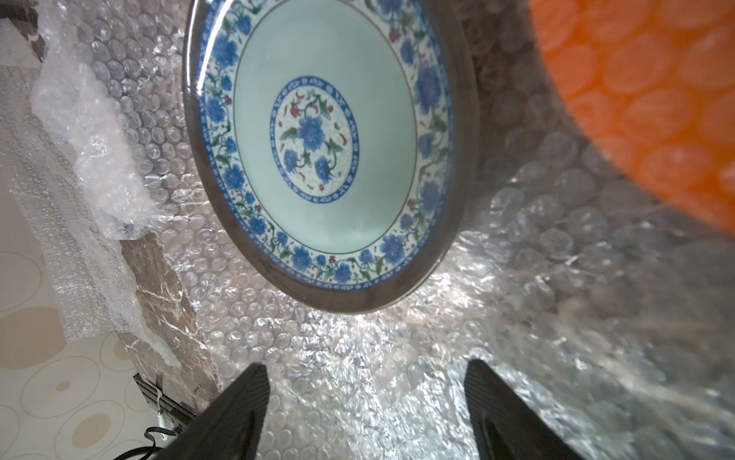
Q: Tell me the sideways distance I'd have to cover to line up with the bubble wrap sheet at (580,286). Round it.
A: 7cm to the right
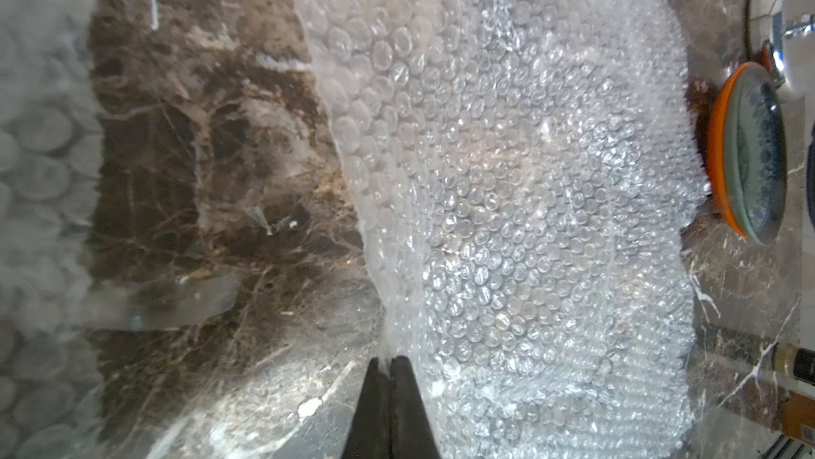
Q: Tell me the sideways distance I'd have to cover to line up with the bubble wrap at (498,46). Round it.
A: 6cm to the right
